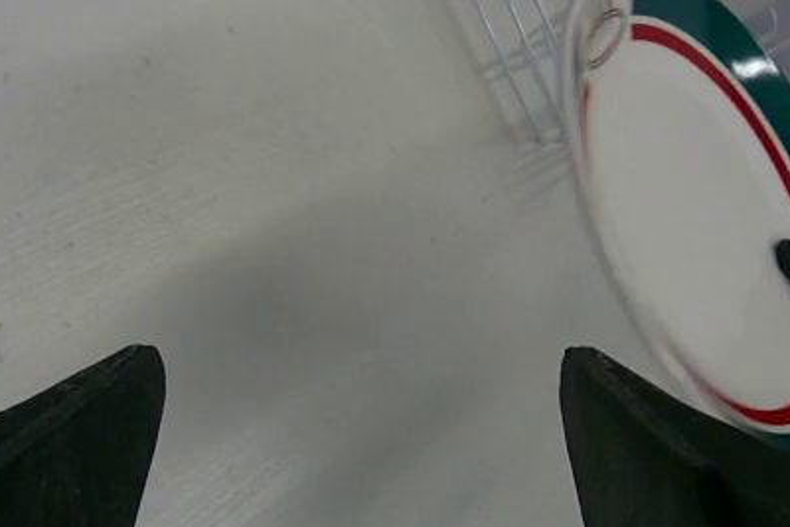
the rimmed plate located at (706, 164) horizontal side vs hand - Right
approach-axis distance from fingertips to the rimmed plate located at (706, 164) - 13.7 cm
